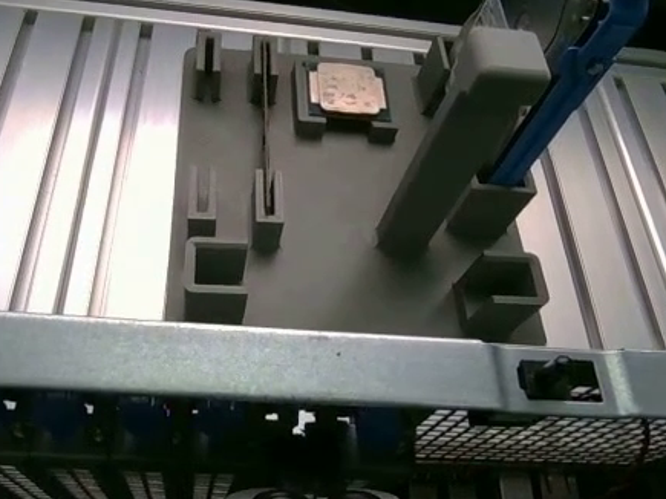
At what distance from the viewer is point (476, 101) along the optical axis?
265 millimetres

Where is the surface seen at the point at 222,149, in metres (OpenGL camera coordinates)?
(-0.071, 0.064, -0.385)

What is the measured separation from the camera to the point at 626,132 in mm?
474

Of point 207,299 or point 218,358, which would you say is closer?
point 218,358

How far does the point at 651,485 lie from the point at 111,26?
437mm

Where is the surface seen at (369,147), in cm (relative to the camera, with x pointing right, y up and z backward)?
(2.4, 6.8, -40.9)

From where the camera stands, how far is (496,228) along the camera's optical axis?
0.385 meters

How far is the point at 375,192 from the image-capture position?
0.389m

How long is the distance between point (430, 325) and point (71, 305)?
0.198 metres

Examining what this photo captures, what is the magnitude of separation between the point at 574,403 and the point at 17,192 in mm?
320

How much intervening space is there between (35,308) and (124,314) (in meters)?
0.047

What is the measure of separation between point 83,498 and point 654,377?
0.182 metres

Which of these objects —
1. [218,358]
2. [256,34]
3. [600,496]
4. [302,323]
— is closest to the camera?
[218,358]

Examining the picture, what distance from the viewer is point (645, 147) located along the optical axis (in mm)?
467

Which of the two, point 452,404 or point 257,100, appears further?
point 257,100

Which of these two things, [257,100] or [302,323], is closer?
[302,323]

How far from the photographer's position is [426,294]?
14.00 inches

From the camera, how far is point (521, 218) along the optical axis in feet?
1.330

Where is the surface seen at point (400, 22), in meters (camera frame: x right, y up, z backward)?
(0.053, 0.183, -0.497)

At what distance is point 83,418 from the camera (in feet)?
0.480

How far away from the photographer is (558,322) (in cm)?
36.6

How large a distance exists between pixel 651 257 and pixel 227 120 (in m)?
0.290

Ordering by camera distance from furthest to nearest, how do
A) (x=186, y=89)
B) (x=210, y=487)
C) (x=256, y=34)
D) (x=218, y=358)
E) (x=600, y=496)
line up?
(x=256, y=34) → (x=186, y=89) → (x=600, y=496) → (x=210, y=487) → (x=218, y=358)
